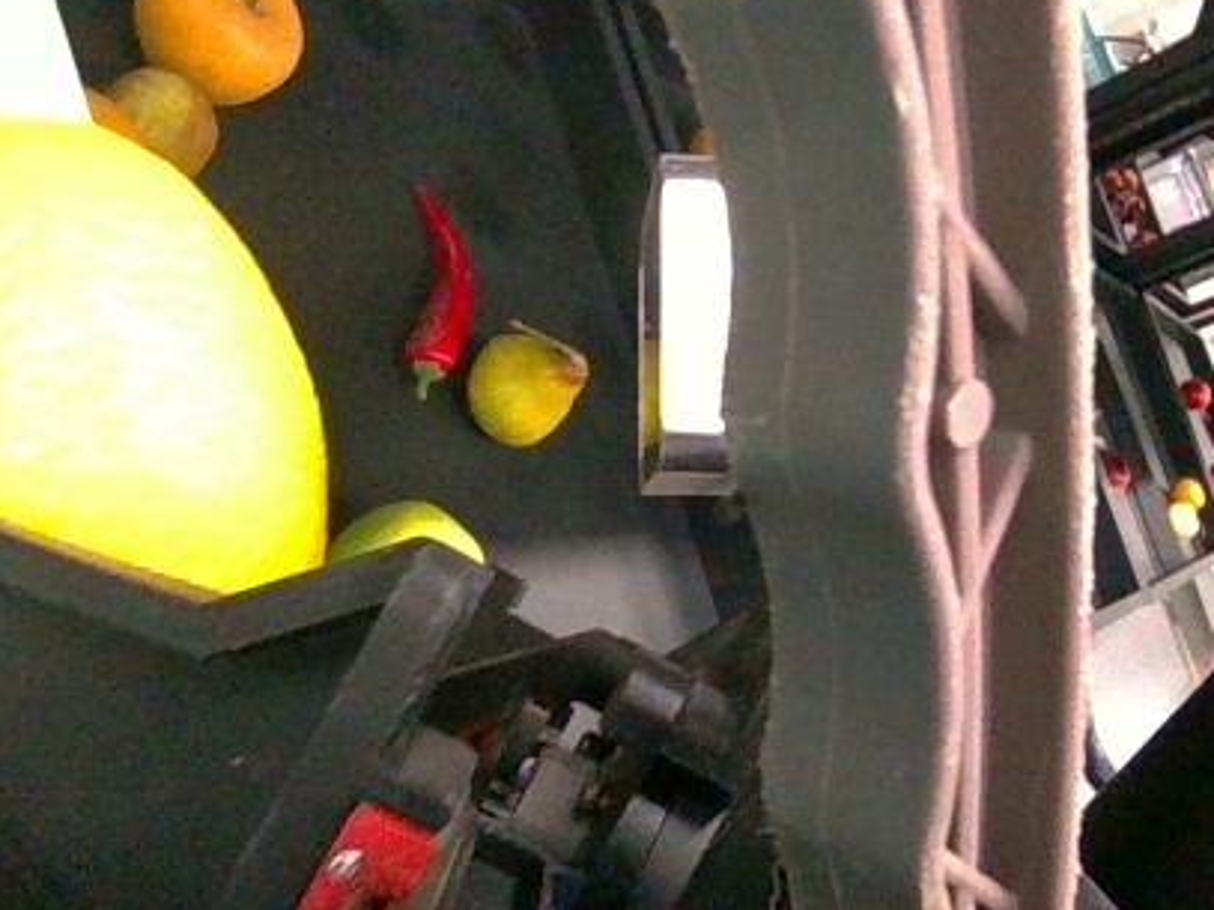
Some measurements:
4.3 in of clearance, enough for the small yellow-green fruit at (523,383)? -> Yes
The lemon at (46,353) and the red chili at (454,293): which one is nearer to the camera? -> The lemon is closest.
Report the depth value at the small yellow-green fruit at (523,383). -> Estimated at 28.9 in.
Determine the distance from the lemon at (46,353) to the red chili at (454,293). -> Close to 25.8 in.
